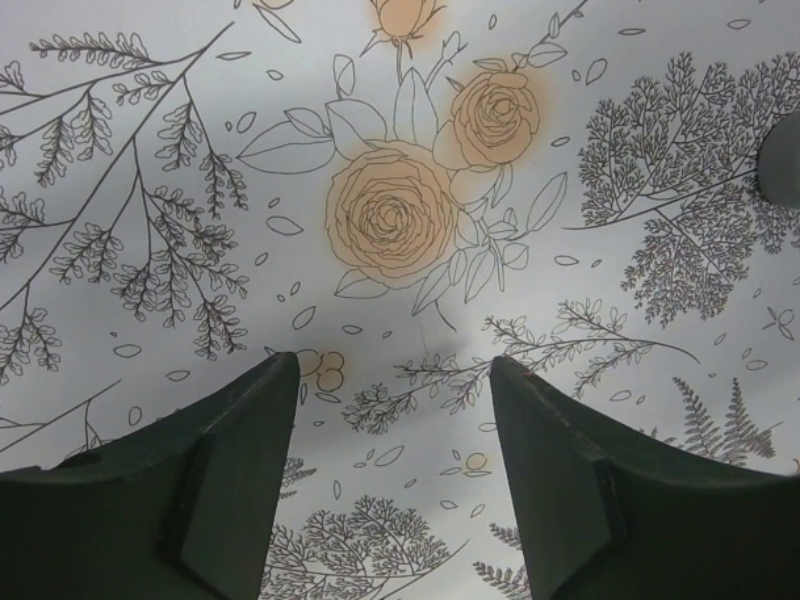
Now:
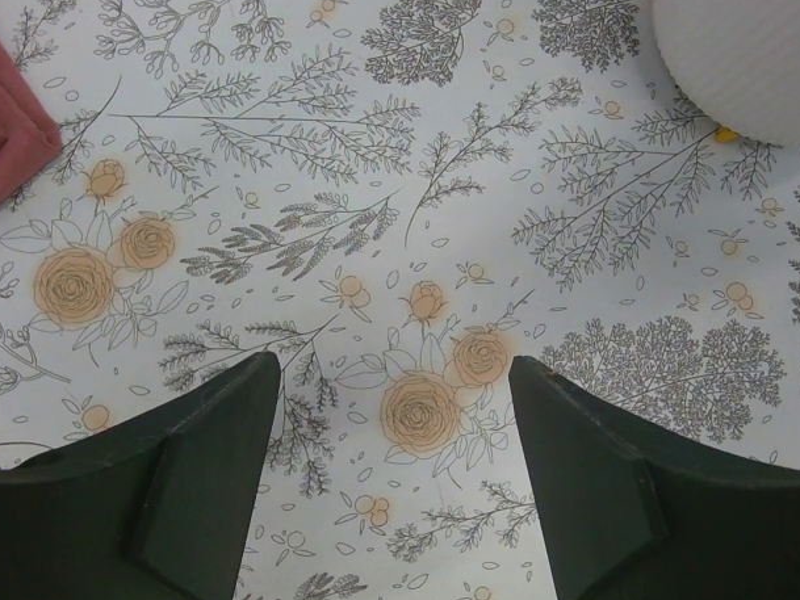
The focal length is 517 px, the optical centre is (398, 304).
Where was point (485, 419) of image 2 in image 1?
[497, 223]
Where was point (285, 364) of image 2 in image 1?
[136, 126]
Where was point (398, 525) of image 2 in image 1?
[360, 388]
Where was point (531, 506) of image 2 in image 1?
[550, 346]
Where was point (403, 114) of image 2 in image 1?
out of view
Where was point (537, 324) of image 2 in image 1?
[595, 59]
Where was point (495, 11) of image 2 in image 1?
out of view
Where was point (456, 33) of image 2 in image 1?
out of view
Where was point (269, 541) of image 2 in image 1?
hidden
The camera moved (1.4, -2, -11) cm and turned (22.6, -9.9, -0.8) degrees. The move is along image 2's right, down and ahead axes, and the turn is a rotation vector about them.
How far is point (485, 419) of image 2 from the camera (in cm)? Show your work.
Match in image 1: (497, 223)
Lens distortion: small
Without the rotation = (497, 223) rotated by (-22.6, 9.9, 0.8) degrees = (597, 434)
Disparity in x = 597 − 485 = 112 px
Pixels from centre = 597 − 398 = 199 px
Depth = (focal length × move right − pixels from centre × move ahead) / disparity = (517 × 1.4 − 199 × (-11)) / 112 = (723.8 − (-2189)) / 112 = 2912.8 / 112 = 26.0 cm
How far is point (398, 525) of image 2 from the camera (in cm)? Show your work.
Match in image 1: (360, 388)
Lens distortion: small
Without the rotation = (360, 388) rotated by (-22.6, 9.9, 0.8) degrees = (449, 626)
Disparity in y = 626 − 525 = 101 px
Pixels from centre = 626 − 304 = 322 px
Depth = (focal length × move down − pixels from centre × move ahead) / disparity = (517 × (-2) − 322 × (-11)) / 101 = (-1034 − (-3542)) / 101 = 2508 / 101 = 24.8 cm
